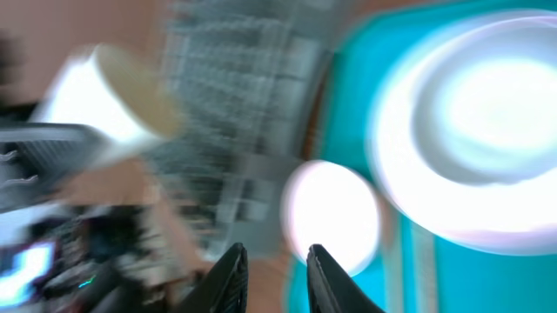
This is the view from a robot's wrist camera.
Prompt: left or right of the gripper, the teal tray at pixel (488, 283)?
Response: Right

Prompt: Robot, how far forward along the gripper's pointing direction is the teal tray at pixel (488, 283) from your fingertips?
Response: 0.095 m

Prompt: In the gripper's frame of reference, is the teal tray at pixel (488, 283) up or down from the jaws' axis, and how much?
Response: Down 0.120 m

